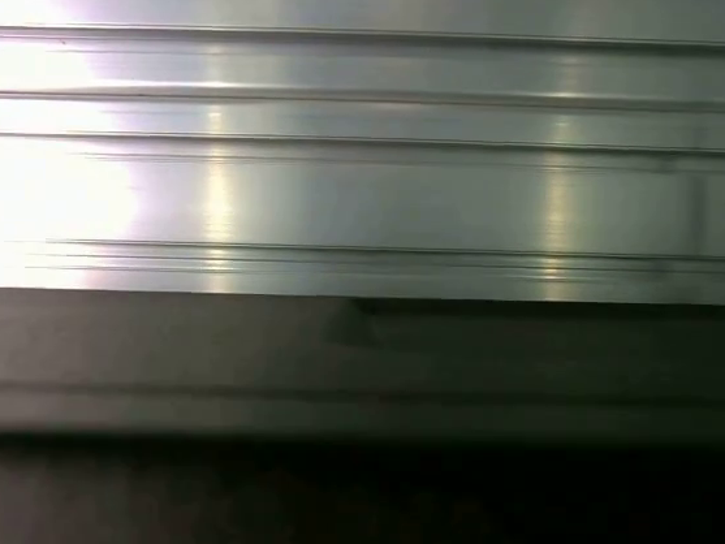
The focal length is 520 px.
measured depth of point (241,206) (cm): 21.1
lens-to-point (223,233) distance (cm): 21.5
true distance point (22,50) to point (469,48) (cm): 17.1
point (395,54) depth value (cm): 19.4
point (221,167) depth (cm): 20.6
